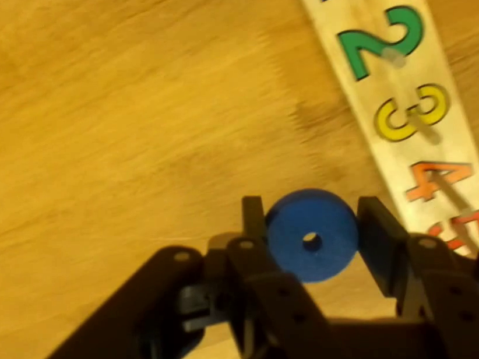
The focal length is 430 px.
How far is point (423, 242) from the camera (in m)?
0.127
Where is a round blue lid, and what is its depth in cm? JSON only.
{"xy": [296, 239], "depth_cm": 16.3}
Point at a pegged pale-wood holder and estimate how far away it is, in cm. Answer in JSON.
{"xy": [393, 76], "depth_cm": 23.4}
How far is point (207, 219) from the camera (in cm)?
27.9
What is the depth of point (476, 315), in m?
0.089
